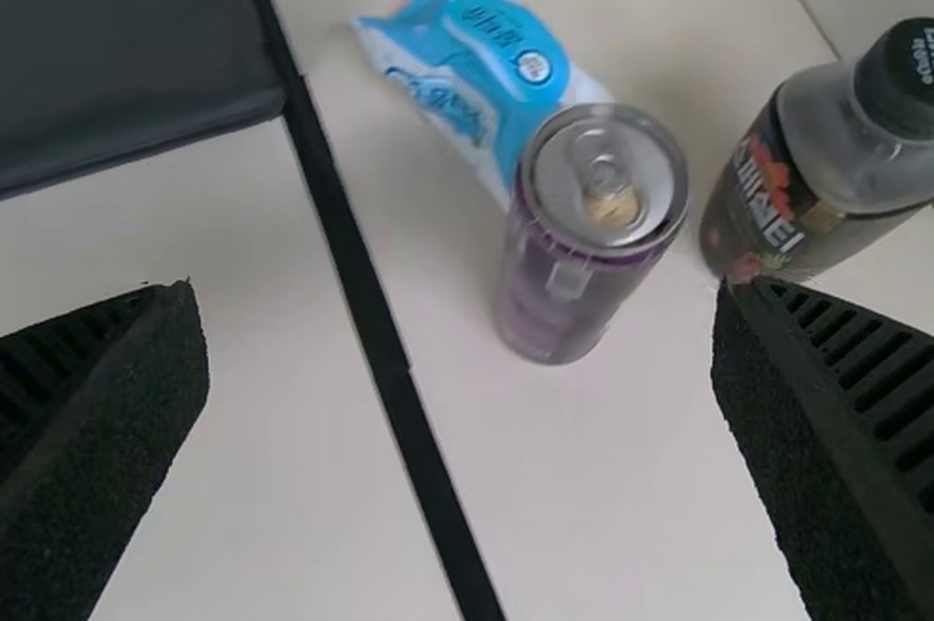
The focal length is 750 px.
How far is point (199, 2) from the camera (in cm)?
32.1
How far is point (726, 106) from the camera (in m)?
0.43
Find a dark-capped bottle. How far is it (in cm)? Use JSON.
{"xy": [832, 161], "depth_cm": 27.3}
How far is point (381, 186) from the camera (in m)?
0.39
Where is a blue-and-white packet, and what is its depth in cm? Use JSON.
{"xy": [484, 63], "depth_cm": 34.9}
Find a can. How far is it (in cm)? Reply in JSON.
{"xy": [590, 235], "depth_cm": 23.2}
